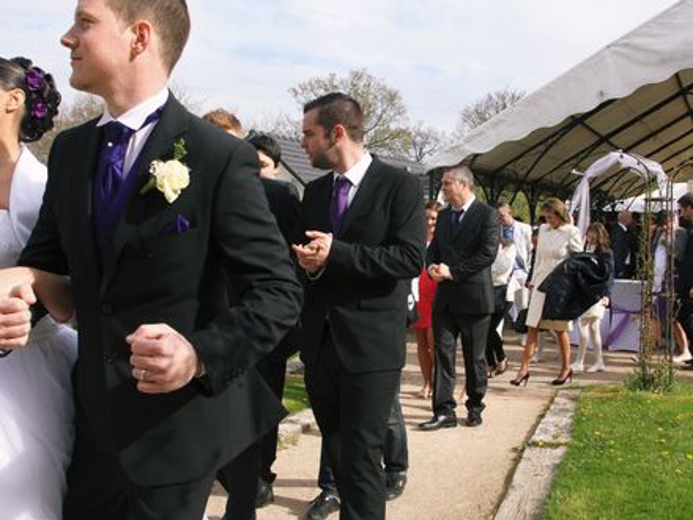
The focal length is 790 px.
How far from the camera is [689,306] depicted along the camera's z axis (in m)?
9.89

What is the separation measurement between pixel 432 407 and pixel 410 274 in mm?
3787

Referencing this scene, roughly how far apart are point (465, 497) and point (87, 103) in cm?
3856

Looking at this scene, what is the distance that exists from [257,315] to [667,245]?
719cm

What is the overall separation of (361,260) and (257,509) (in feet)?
6.71

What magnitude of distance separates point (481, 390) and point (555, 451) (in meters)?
1.18

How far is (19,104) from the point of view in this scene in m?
2.94

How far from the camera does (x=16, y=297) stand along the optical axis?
2.06 m

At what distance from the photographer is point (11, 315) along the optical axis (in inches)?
78.3

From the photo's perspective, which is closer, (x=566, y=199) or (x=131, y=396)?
(x=131, y=396)

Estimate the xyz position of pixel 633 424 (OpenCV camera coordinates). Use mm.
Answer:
(2359, 1350, 6439)

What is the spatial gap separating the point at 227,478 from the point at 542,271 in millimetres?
6271

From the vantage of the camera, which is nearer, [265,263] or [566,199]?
[265,263]

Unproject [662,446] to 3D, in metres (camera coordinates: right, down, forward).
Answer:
(2.32, 1.37, 5.76)

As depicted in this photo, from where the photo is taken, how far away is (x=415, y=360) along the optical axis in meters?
10.9

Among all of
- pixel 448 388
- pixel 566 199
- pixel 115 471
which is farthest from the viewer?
pixel 566 199

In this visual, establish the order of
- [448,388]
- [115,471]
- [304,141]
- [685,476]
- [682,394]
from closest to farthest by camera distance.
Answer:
[115,471]
[304,141]
[685,476]
[448,388]
[682,394]

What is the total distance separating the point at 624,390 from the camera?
826 centimetres

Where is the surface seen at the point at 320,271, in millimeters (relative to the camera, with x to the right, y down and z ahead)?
(-114, 52, 3497)

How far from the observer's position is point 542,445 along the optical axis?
19.3ft

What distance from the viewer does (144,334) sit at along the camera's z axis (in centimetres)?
170

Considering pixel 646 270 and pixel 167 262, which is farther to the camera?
pixel 646 270

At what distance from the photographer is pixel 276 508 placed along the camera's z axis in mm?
4763
